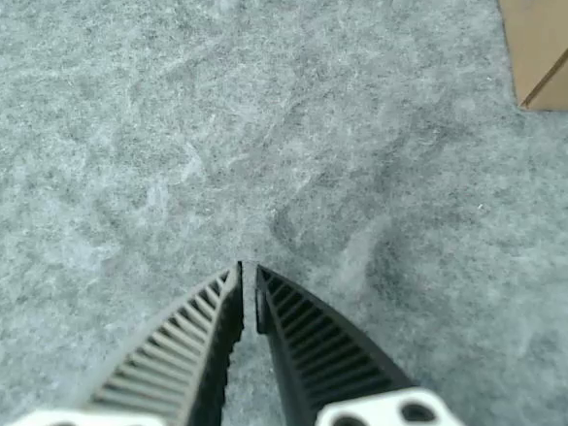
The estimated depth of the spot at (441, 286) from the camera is 14.9 cm.
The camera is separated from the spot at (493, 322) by 14.4 cm.
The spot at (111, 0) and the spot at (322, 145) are 11.9 cm apart.
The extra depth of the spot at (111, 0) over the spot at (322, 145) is 3.0 cm.
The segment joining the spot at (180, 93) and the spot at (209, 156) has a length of 3.2 cm.
